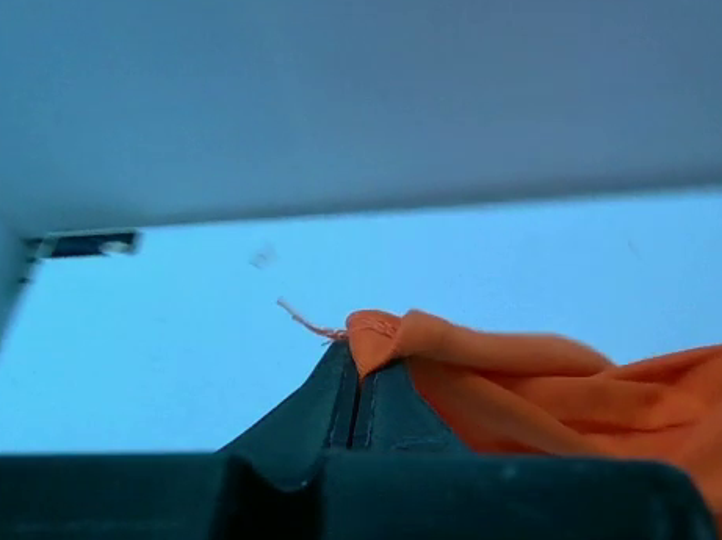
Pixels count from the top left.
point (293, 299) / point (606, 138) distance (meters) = 0.348
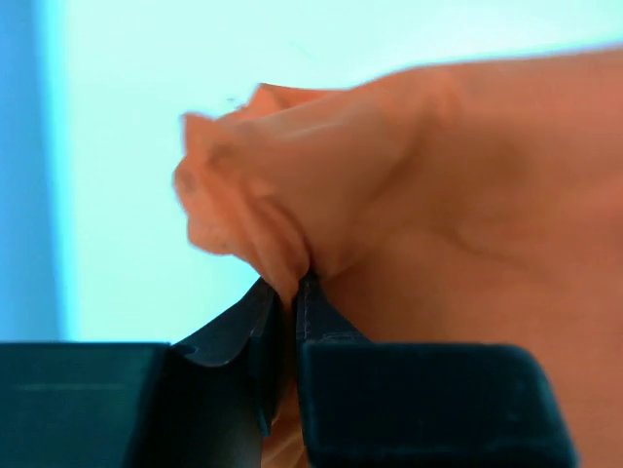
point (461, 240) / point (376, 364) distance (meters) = 0.144
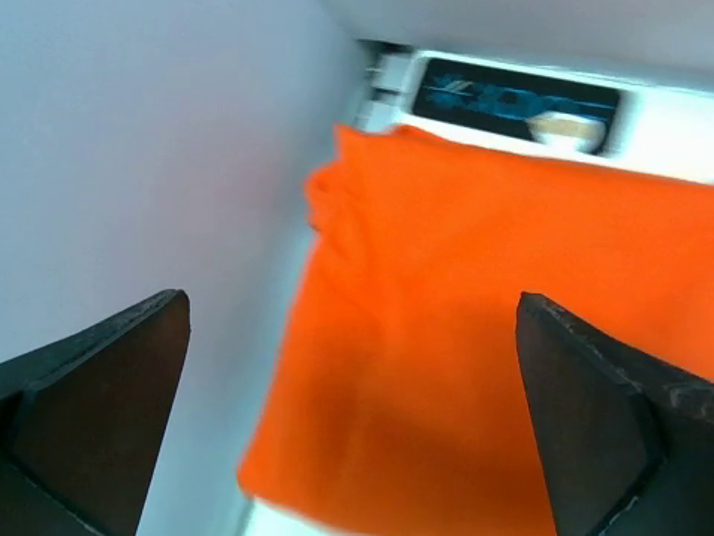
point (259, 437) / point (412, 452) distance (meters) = 0.083
